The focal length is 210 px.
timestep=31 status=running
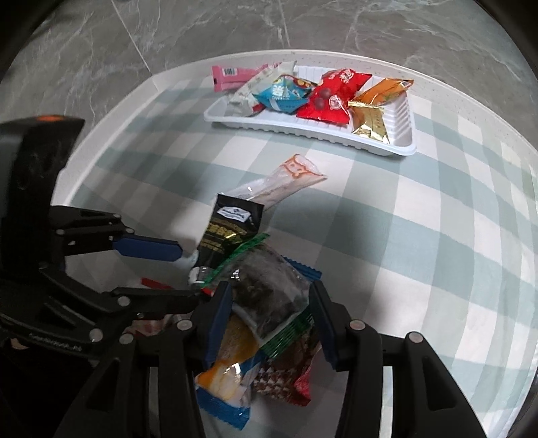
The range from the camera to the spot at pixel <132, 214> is 0.24m.
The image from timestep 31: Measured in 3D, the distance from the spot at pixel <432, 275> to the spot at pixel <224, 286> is 0.17m.
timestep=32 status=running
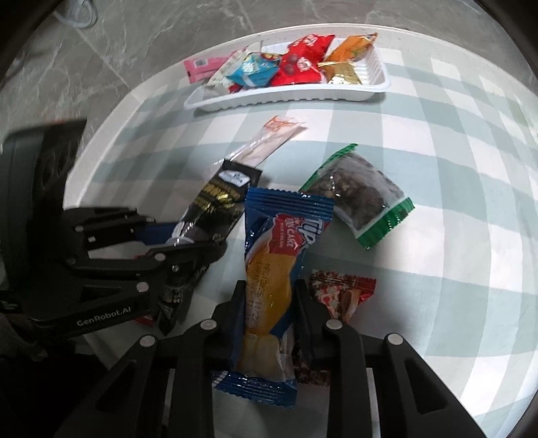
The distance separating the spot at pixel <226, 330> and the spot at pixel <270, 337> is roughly 0.03m.
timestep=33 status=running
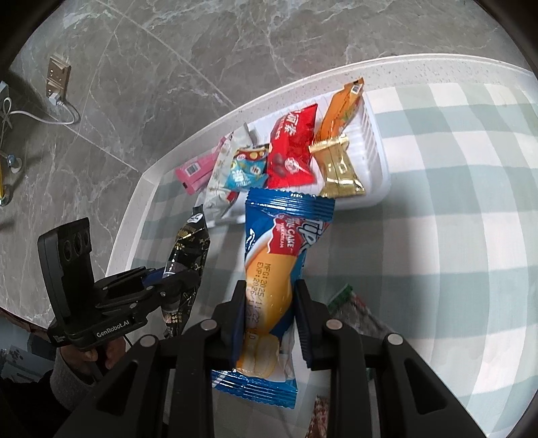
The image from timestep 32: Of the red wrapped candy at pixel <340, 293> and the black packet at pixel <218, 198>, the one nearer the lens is the red wrapped candy.
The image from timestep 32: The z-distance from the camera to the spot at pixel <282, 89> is 0.18m.
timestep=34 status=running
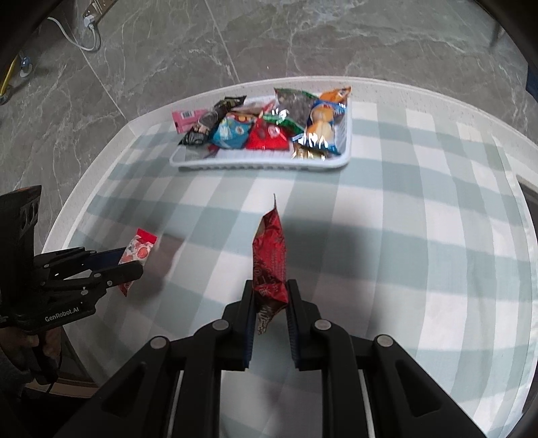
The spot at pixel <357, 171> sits 0.23m from the camera.
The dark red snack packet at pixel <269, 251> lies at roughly 0.11m from the camera.
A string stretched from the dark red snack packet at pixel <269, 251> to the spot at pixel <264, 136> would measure 0.21m.
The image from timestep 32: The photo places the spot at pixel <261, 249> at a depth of 0.11m.
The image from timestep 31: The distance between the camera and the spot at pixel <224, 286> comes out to 0.11m.
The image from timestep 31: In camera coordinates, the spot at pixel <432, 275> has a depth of 0.13m.
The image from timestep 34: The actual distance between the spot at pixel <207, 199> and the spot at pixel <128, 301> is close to 0.18m.
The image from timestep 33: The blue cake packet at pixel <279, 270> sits 0.10m from the camera.
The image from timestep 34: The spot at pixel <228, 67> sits 0.31m from the camera.
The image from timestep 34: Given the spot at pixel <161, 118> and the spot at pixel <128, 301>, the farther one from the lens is the spot at pixel <161, 118>.
